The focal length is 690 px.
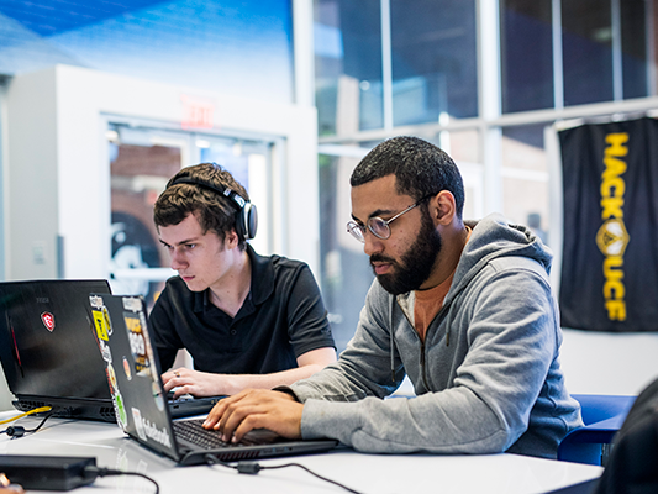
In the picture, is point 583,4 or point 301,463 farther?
point 583,4

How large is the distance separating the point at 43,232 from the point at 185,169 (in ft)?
6.62

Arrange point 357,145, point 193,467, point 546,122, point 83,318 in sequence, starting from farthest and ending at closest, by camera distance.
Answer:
point 357,145 > point 546,122 > point 83,318 > point 193,467

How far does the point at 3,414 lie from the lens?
1.63m

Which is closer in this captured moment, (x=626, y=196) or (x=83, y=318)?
(x=83, y=318)

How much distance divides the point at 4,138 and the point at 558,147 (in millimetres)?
3367

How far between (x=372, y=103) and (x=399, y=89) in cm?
25

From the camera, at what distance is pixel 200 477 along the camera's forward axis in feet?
3.36

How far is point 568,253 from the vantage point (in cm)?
436

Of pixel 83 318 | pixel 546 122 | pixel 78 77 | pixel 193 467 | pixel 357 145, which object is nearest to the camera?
pixel 193 467

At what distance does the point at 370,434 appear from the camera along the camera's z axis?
3.74 feet

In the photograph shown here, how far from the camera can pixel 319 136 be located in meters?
5.50

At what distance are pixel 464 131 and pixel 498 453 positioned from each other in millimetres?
4022

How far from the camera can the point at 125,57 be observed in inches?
176

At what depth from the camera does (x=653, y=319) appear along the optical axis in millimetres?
4084

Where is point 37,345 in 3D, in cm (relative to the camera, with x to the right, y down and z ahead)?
(-64, 21, 149)

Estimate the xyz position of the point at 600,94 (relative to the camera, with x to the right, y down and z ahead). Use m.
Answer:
(1.76, -0.99, 4.48)

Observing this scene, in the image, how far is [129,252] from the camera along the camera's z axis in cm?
413

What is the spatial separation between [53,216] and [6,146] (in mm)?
584

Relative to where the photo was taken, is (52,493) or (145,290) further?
(145,290)

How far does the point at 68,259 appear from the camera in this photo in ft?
11.7

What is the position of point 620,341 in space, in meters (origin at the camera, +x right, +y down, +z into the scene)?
(1.76, 0.57, 4.20)

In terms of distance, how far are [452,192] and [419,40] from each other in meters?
4.05
